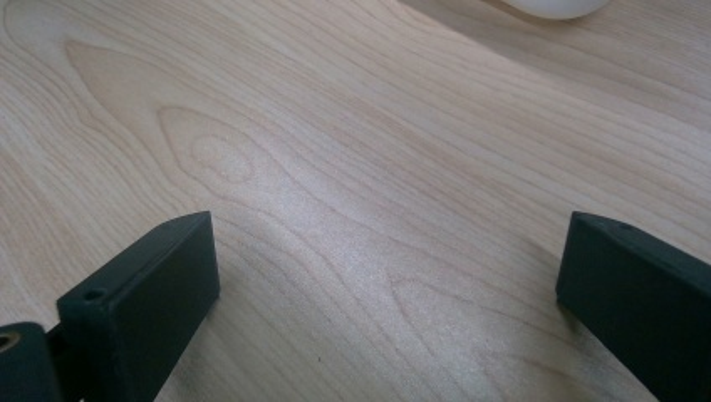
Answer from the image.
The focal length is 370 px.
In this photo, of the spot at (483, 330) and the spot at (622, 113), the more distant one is the spot at (622, 113).
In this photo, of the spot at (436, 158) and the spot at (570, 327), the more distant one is the spot at (436, 158).
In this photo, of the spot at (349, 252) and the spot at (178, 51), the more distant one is the spot at (178, 51).
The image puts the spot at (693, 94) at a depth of 12.7 cm.
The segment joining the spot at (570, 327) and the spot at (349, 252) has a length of 6.0 cm.
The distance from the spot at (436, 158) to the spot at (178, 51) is 10.7 cm.
